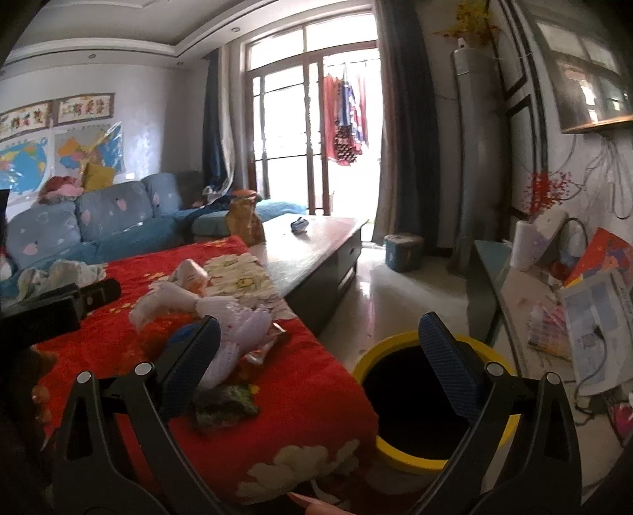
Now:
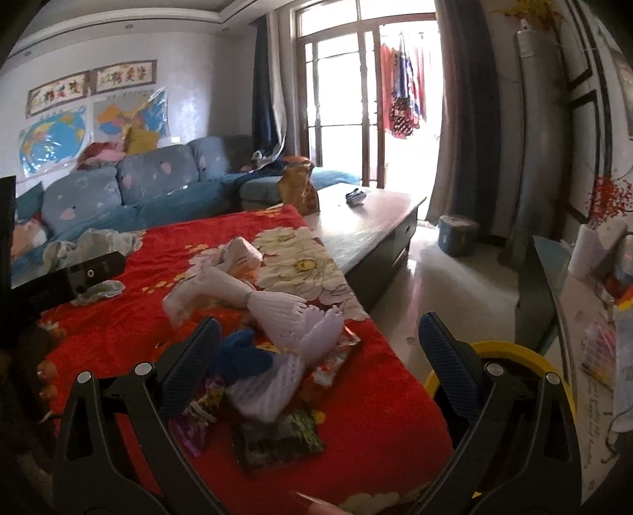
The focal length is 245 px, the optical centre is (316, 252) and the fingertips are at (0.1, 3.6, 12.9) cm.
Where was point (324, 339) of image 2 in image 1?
[254, 330]
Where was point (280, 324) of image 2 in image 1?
[219, 320]
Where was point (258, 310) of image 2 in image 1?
[203, 311]
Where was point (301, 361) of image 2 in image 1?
[236, 346]
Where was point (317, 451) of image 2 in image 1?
[252, 413]
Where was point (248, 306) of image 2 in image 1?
[196, 309]
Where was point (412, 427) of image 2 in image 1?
[331, 393]
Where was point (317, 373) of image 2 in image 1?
[250, 355]
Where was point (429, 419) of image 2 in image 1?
[346, 387]
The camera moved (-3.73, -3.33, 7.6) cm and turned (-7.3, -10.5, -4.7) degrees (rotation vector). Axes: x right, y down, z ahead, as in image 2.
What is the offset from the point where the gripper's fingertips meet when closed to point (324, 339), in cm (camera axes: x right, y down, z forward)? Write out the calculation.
Match in image 1: (254, 330)
Lens distortion: small
With the camera's turn undone = (254, 330) rotated by (7.3, 10.5, 4.7) degrees = (297, 292)
Disparity in y = 292 - 339 = -47 px
Pixels from centre = 292 - 252 = 40 px
Depth = (focal length * move down - pixels from centre * move ahead) / disparity = (245 * (-3.33) - 40 * 7.6) / (-47) = (-815.85 - 304) / (-47) = -1119.85 / (-47) = 23.8 cm
Right of the camera ~ 0.8 cm
Down from the camera ~ 8.9 cm
From the fingertips = (right, down, depth) - fingertips = (0.8, 8.9, 23.8) - (0.1, 3.6, 12.9) = (0.7, 5.3, 10.9) cm
Would the fingertips close on that exact spot? no
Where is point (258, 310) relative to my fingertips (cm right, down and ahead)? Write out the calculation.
Match in image 1: (203, 311)
Lens distortion: too large to triangulate
Depth ~ 25.4 cm
Right of the camera ~ -6.2 cm
Down from the camera ~ 6.3 cm
From the fingertips = (right, down, depth) - fingertips = (-6.2, 6.3, 25.4) - (0.1, 3.6, 12.9) = (-6.3, 2.7, 12.5) cm
Would the fingertips close on that exact spot? no
